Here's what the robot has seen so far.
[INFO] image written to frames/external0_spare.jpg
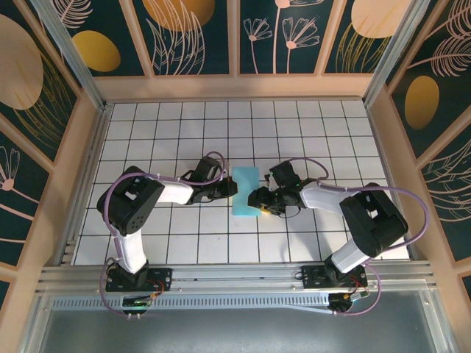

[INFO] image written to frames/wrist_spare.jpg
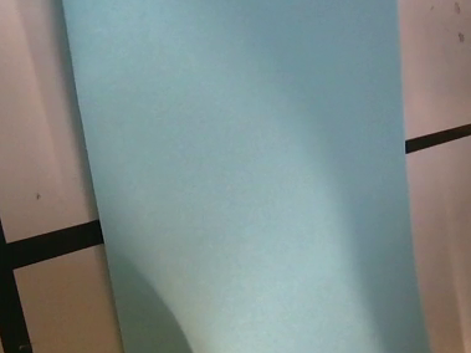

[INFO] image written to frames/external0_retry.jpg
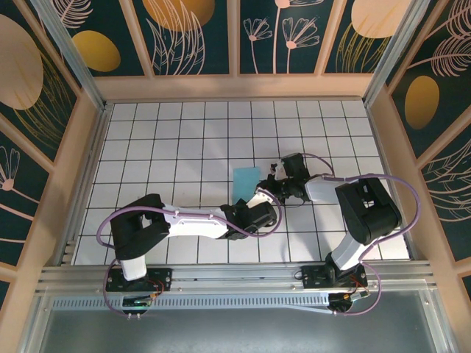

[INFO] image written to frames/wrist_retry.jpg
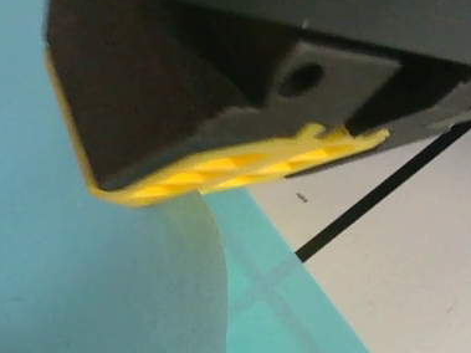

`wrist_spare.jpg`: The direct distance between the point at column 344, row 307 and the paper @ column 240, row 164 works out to 49 mm.
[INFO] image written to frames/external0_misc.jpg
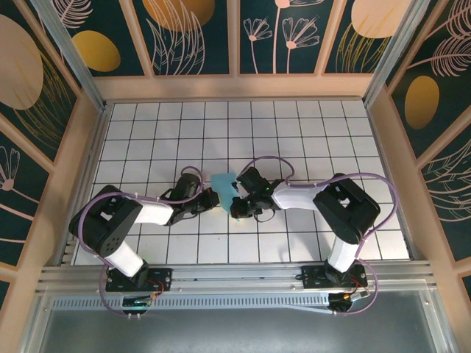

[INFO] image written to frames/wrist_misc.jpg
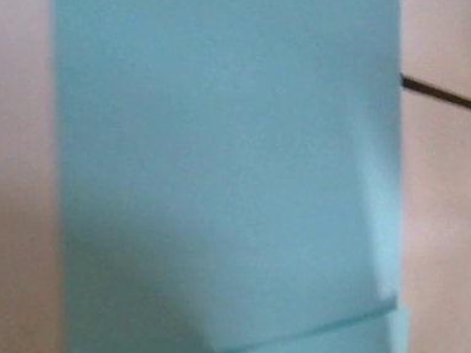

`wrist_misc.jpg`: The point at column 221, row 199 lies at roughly 98 mm from the camera.
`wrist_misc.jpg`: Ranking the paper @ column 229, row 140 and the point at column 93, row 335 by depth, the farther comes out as the paper @ column 229, row 140.
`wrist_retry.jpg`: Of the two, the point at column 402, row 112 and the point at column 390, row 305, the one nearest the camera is the point at column 402, row 112.
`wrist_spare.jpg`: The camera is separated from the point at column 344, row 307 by 124 mm.
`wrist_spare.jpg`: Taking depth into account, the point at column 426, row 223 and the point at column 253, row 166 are 76 mm apart.
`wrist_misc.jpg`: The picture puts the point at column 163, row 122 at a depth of 89 mm.
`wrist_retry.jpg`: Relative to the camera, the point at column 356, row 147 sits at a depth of 85 mm.
